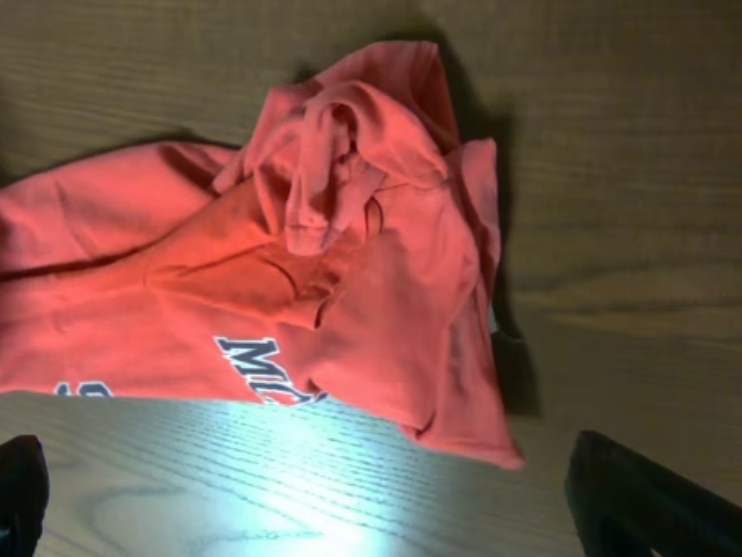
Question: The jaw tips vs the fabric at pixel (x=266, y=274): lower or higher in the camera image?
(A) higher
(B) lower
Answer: B

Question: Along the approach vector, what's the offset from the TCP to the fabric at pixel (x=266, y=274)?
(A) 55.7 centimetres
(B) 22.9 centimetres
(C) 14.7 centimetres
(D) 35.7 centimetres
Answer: B

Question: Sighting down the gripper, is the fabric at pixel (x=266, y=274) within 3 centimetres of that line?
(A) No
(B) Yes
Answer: A

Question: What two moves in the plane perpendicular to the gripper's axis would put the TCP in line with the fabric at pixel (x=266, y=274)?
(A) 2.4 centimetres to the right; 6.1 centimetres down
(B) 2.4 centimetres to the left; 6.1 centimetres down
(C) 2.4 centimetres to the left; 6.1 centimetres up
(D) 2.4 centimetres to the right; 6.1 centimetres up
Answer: B

